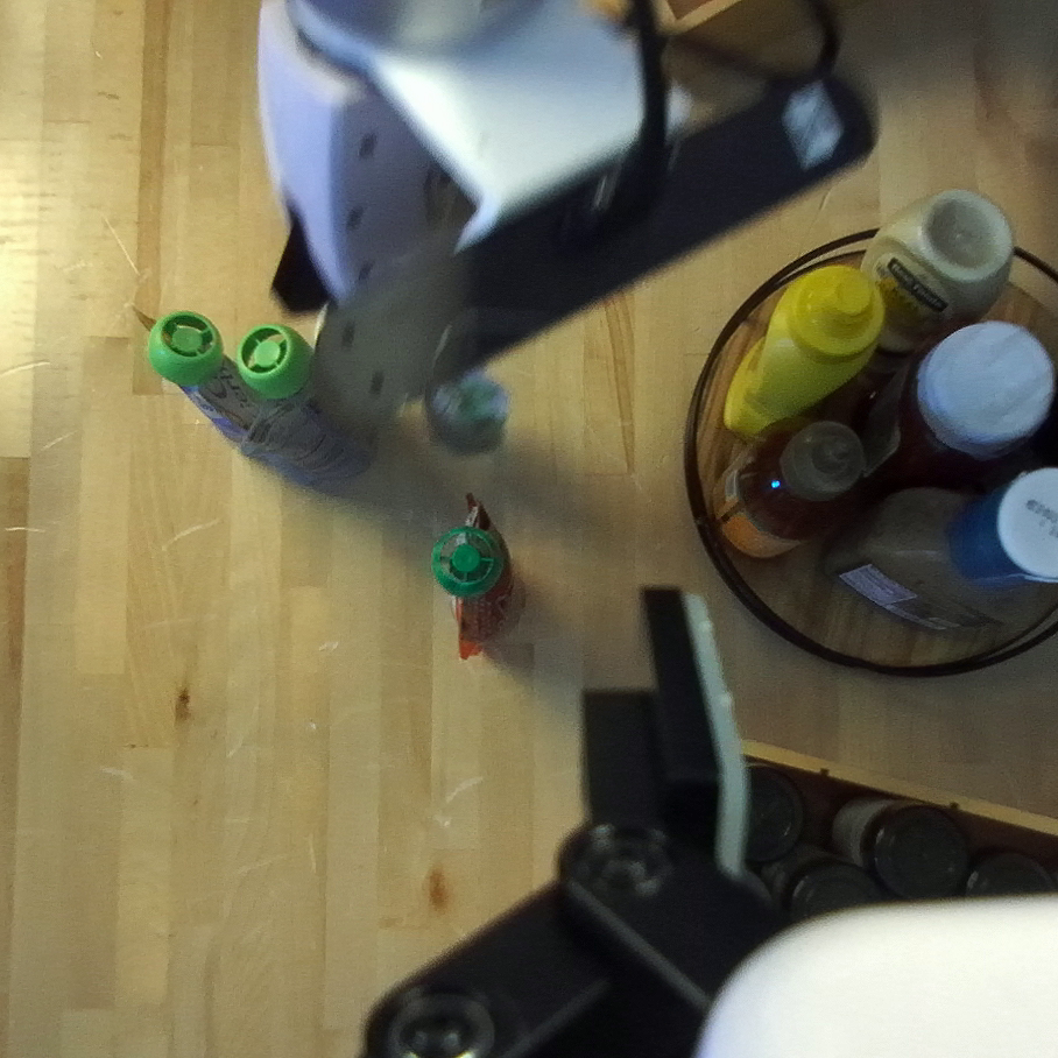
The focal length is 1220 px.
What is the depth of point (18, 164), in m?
0.699
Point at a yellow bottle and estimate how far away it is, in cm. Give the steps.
Pixel: (802, 360)
Endpoints: (765, 332), (845, 380)
Apparent size = sqrt((845 - 765)^2 + (380 - 332)^2) = 93 px
True size ≈ 4.2 cm
Distance from the camera = focal length * true size / apparent size = 1220 * 4.2 / 93 = 55.1 cm
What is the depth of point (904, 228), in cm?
54.8
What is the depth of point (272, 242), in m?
0.696
